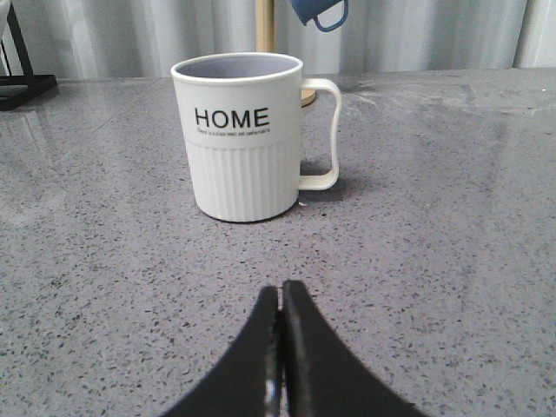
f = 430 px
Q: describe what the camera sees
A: A white mug sits on a speckled grey surface with a wooden post and a blue item behind it, and a dark gripper tip pokes in from the bottom.
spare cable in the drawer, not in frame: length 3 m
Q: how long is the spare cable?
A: 3 m
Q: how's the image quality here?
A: fairly clear, evenly lit
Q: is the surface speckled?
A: Yes, it has small dark specks all over.
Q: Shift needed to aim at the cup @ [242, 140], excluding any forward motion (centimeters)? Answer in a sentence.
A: You point straight at the cup @ [242, 140] after moving 2.4 cm to the left and 1.3 cm up.
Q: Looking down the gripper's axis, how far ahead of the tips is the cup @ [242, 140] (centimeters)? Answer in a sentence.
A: The approach-axis offset between the TCP and the cup @ [242, 140] is 15.6 cm.
